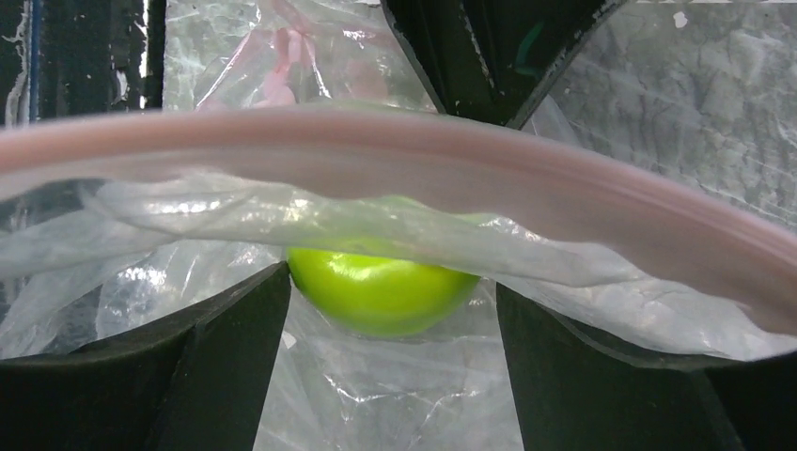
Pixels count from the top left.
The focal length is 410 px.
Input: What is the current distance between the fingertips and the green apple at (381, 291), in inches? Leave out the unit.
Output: 0.3
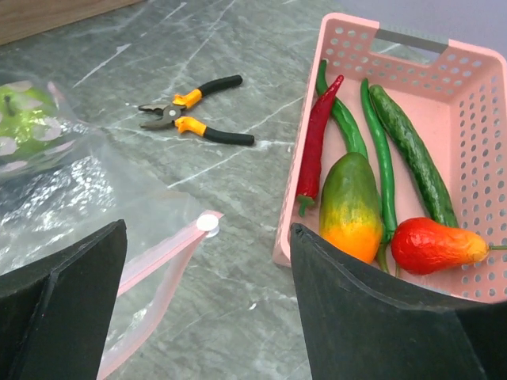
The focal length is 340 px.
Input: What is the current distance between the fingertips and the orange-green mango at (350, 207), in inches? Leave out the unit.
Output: 8.5
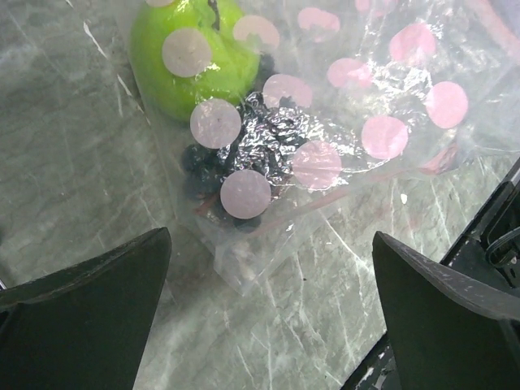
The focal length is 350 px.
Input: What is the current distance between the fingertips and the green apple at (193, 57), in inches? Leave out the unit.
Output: 4.1
